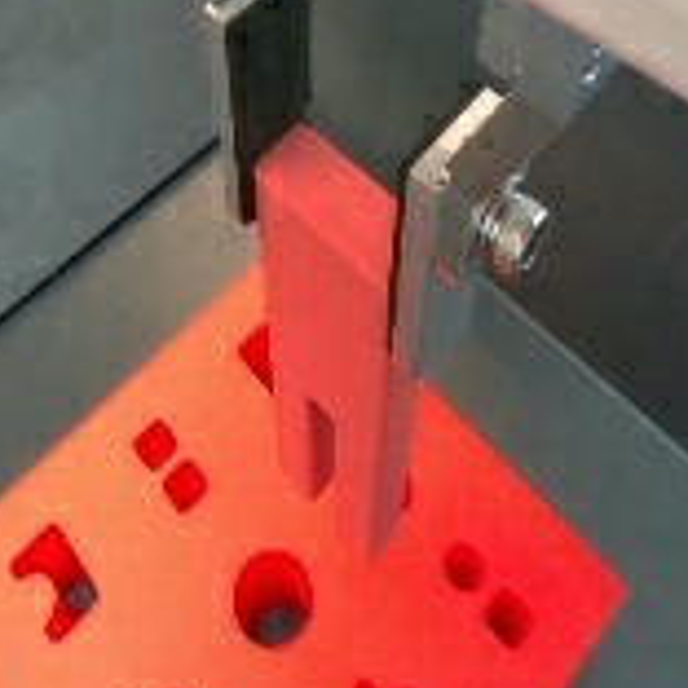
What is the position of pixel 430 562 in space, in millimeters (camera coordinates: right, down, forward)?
(39, 75, 314)

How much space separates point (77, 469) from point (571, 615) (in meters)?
0.238

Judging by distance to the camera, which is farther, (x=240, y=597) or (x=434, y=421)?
(x=434, y=421)

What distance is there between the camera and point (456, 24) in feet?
1.333

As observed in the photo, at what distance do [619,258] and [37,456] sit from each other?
34.1 centimetres

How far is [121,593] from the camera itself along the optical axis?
0.302 metres

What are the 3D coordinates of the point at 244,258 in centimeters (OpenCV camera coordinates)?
(-6.7, -4.3, 46.5)

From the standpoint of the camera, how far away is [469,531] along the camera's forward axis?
321 mm

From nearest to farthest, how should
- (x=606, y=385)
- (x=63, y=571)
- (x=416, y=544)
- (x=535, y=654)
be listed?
(x=535, y=654) → (x=416, y=544) → (x=63, y=571) → (x=606, y=385)

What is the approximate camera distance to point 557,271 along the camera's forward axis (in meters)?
0.420

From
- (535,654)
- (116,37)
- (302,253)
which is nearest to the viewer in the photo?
(302,253)

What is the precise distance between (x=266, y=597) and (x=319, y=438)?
16.1 centimetres

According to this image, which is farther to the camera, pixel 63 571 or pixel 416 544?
pixel 63 571

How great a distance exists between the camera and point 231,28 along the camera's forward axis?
4.94 inches

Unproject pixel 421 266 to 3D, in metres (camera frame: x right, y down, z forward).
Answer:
(0.013, -0.009, 0.115)

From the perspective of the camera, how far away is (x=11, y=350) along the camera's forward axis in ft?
1.386

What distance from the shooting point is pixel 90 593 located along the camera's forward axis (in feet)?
1.143

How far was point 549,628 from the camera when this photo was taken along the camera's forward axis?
30.0 cm

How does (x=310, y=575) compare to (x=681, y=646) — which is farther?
(x=681, y=646)

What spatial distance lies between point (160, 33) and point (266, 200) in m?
0.398

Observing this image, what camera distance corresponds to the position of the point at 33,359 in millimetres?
420

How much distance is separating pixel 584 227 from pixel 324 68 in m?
0.202

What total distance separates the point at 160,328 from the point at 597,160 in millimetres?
266
